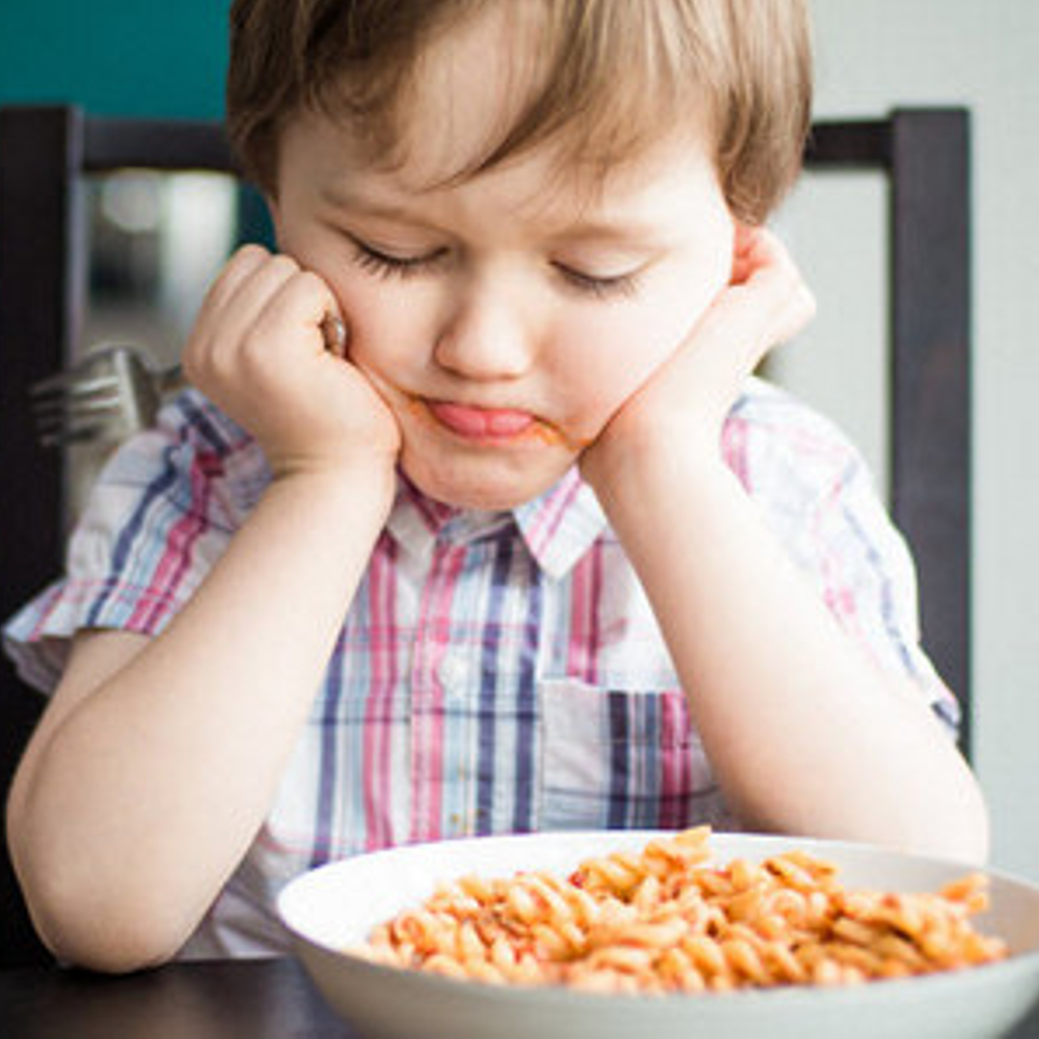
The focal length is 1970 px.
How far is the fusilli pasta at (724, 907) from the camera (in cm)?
56.6
